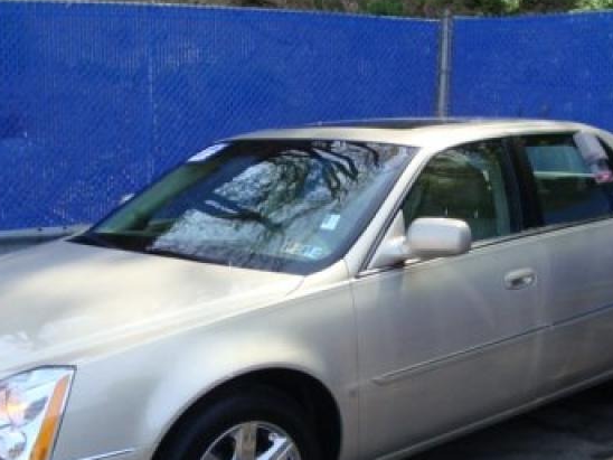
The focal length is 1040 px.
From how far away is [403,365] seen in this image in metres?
4.17

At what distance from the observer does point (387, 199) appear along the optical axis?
4.34 metres

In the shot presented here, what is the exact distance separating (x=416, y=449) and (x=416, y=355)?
45cm

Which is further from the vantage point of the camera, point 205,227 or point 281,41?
point 281,41

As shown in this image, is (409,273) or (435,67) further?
(435,67)

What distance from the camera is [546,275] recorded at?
4.85 m

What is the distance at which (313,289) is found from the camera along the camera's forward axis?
12.9 feet

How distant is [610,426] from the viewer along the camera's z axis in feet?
18.1

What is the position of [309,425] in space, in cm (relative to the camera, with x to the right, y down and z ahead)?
(1, 74, 388)

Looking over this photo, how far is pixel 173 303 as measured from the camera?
3.71 m

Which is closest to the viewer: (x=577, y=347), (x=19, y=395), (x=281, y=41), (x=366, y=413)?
(x=19, y=395)

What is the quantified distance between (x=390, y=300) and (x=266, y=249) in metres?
0.55

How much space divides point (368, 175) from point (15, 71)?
5.15 m

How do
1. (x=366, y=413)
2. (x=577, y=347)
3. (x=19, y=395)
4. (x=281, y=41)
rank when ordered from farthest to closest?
(x=281, y=41), (x=577, y=347), (x=366, y=413), (x=19, y=395)

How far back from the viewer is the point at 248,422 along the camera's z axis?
364 cm

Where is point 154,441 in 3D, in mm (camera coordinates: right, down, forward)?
(-492, 686, 3329)

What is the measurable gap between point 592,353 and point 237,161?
1.99 meters

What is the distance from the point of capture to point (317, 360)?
3.85m

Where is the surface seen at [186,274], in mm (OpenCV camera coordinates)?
(-469, 175, 4037)

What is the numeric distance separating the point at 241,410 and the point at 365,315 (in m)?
0.71

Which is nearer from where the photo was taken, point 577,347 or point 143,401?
point 143,401

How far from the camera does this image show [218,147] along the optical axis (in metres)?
5.26

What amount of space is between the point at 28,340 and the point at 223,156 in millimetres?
1889
